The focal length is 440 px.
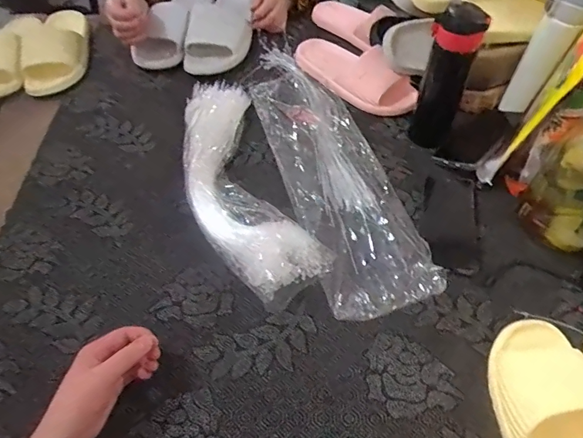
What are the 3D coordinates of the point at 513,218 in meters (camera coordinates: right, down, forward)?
(0.317, -0.001, 0.628)

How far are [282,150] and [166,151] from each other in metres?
0.195

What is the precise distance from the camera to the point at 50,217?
640 mm

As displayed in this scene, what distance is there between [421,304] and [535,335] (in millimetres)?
129

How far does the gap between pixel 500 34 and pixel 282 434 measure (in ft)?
2.110

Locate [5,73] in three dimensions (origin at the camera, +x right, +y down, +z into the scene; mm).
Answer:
(-497, -253, 762)

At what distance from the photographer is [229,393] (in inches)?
19.49

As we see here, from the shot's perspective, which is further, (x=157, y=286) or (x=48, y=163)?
(x=48, y=163)

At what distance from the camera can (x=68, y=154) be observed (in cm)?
68.2

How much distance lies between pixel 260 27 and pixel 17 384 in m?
0.735

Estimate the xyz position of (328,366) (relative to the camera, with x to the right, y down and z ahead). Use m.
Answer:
(0.043, 0.171, 0.511)

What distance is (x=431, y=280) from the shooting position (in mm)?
566

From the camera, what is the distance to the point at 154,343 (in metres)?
0.473

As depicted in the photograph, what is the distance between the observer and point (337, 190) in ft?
2.161

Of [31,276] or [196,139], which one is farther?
[196,139]

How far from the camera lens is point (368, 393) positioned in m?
0.493

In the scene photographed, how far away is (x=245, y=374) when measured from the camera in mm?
508

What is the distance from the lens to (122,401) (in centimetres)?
48.5

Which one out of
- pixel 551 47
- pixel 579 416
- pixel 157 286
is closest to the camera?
pixel 579 416

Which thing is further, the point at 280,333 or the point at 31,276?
the point at 31,276

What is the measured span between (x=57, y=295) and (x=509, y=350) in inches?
22.12

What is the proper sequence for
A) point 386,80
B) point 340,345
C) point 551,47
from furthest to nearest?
point 386,80 → point 551,47 → point 340,345

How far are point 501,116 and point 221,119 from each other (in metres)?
0.482
